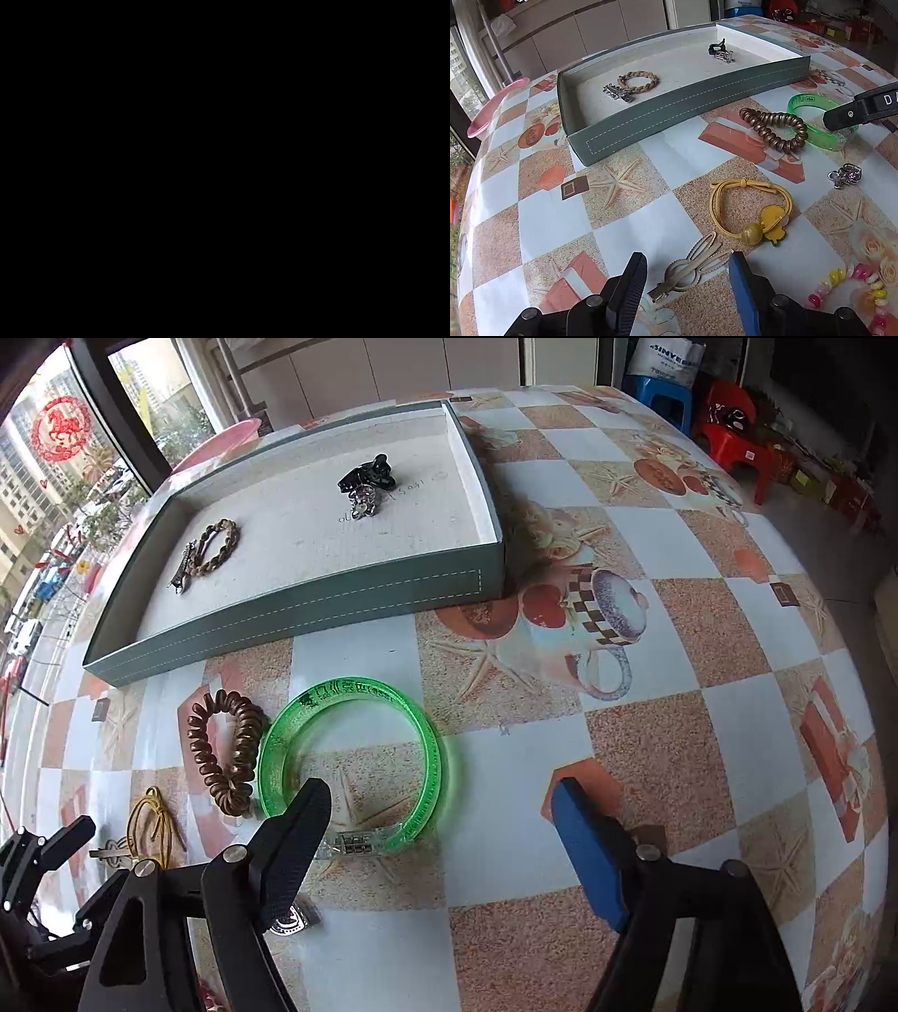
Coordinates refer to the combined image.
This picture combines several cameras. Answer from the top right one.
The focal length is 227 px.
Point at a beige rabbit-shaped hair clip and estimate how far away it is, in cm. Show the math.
Pixel: (691, 271)
Endpoints: (650, 299), (723, 243)
Size in the image = sqrt((723 - 650)**2 + (299 - 243)**2) = 92 px
Actual size ~ 5.3 cm
Distance from the camera = focal length * actual size / size in the image = 227 * 5.3 / 92 = 13.1 cm
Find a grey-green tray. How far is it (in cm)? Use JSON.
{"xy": [685, 110], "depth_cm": 19.2}
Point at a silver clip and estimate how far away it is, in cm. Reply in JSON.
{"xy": [618, 93], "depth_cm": 23.3}
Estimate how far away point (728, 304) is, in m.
0.112
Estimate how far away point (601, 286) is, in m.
0.122
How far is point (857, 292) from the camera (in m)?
0.100
